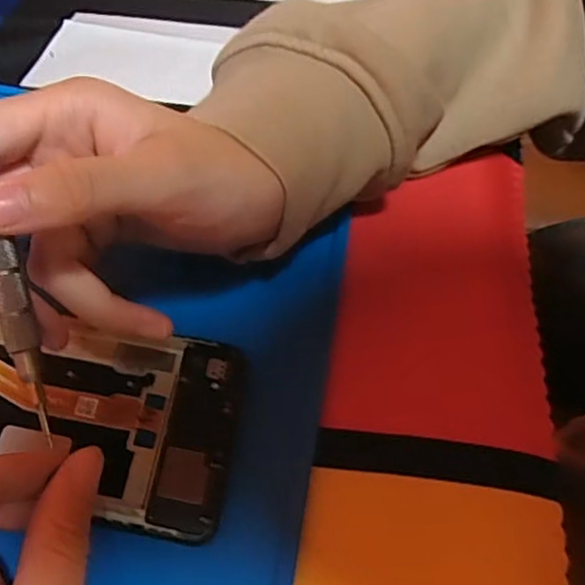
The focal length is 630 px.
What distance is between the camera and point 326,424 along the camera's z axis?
0.733ft

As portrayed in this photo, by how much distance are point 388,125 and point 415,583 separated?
15.9 cm

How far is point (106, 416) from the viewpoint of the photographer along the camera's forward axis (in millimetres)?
207

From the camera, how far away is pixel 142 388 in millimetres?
216

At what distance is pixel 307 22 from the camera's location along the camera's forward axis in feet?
0.845

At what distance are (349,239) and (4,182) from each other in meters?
0.154

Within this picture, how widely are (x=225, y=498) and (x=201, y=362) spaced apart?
0.158ft

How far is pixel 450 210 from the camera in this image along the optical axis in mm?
299

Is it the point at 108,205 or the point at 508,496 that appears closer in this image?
the point at 108,205

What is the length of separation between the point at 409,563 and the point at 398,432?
0.044 m

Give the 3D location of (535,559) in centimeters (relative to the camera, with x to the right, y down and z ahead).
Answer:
(7.3, 8.3, 20.8)

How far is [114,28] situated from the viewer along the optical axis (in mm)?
345

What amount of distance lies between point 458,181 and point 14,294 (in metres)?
0.217

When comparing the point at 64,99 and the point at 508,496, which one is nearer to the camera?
the point at 64,99

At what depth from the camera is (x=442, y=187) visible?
30.6 cm

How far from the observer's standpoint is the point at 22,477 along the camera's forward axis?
16.2cm

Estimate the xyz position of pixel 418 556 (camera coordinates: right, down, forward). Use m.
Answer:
(0.037, 0.081, 0.201)

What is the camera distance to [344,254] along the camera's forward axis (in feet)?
0.888

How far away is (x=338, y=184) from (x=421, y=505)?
0.378ft

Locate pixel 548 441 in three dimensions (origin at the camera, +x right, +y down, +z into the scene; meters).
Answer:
(0.086, 0.052, 0.236)
